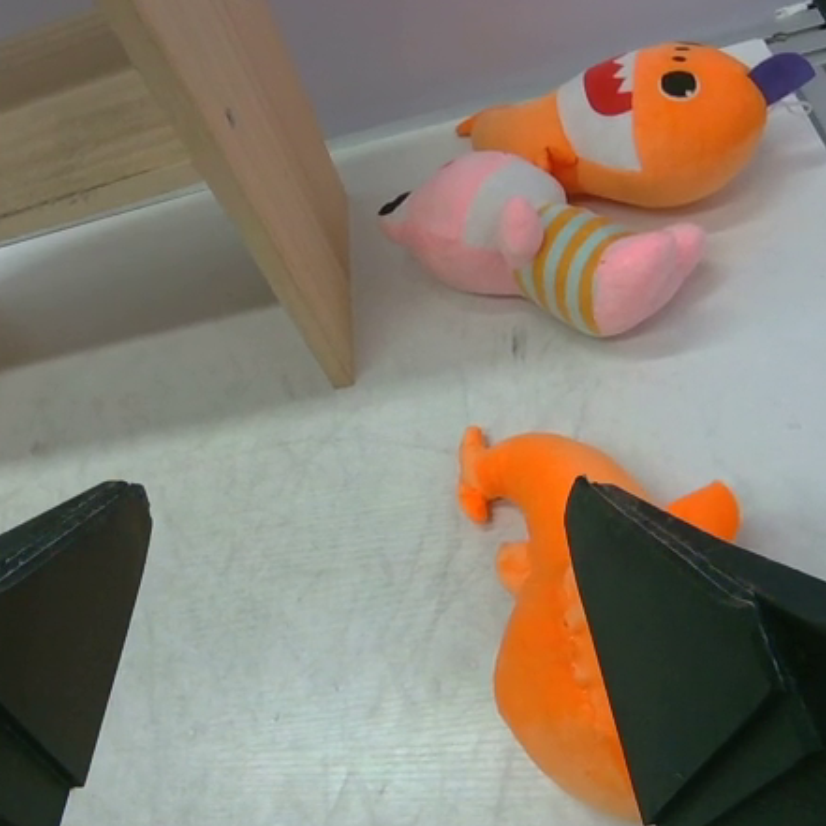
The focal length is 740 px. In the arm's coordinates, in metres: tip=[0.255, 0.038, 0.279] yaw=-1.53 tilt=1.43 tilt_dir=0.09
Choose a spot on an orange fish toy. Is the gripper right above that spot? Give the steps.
Orange fish toy: at (551, 695)
Spot straight below the gripper: (514, 687)
Offset right in the picture: about 0.018 m
Offset up in the picture: about -0.008 m
Picture right, in the arm's axes = (cos(yaw), sin(yaw)) = (cos(-1.53), sin(-1.53)) = (0.041, -0.999)
Picture up, in the arm's axes = (-sin(yaw), cos(yaw)) = (0.999, 0.041)
Move = offset right * picture right + offset up * picture up = 0.018 * (0.041, -0.999) + (-0.008) * (0.999, 0.041) = (-0.007, -0.018) m
Goal = tip + move = (0.255, 0.038) + (-0.007, -0.018) = (0.248, 0.020) m
Length of the move = sqrt((-0.007)^2 + (-0.018)^2) = 0.019 m
Lined up (within 0.02 m)? 0.019 < 0.02, so yes
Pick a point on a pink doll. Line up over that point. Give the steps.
Pink doll: at (493, 227)
Spot straight below the gripper: (514, 687)
Offset right in the picture: about 0.018 m, after correcting for the viewing angle (in raw pixels, the point is left of the landing spot)
Offset up in the picture: about 0.268 m
Picture right, in the arm's axes = (cos(yaw), sin(yaw)) = (cos(-1.53), sin(-1.53)) = (0.041, -0.999)
Picture up, in the arm's axes = (-sin(yaw), cos(yaw)) = (0.999, 0.041)
Move = offset right * picture right + offset up * picture up = 0.018 * (0.041, -0.999) + 0.268 * (0.999, 0.041) = (0.268, -0.007) m
Goal = tip + move = (0.255, 0.038) + (0.268, -0.007) = (0.523, 0.031) m
Length of the move = sqrt(0.268^2 + (-0.007)^2) = 0.268 m
Lined up before the move (within 0.02 m)? 0.268 >= 0.02, so no
